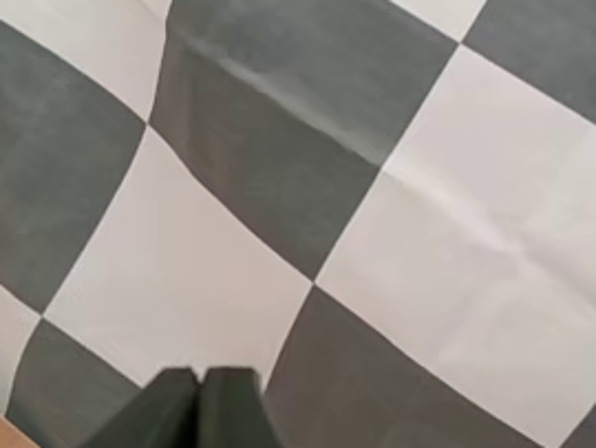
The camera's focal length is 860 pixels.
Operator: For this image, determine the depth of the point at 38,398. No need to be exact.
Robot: ~24 inches.
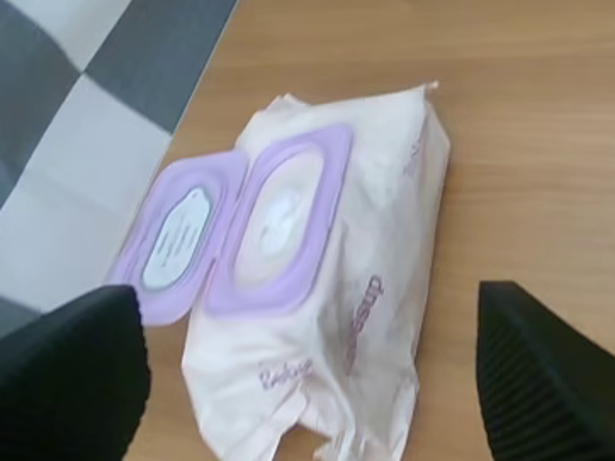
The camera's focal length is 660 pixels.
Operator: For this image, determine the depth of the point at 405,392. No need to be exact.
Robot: ~13 inches.
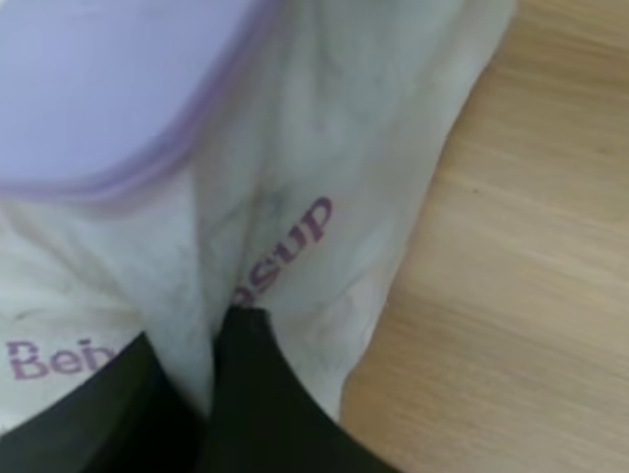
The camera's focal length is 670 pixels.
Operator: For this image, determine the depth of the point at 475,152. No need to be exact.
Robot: ~8 inches.
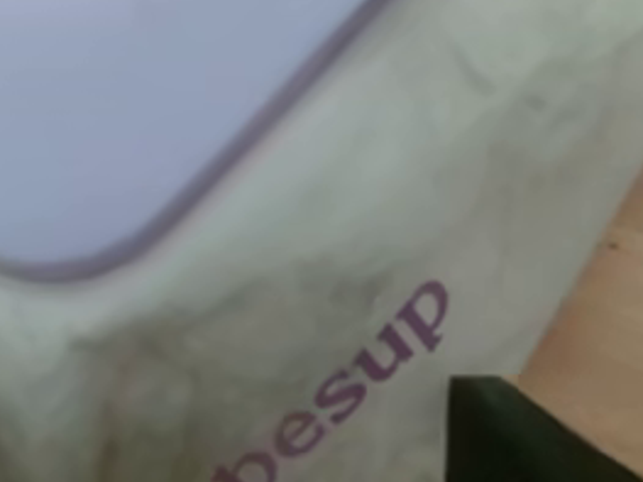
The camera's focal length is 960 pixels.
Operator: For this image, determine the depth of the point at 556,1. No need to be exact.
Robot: ~5 inches.
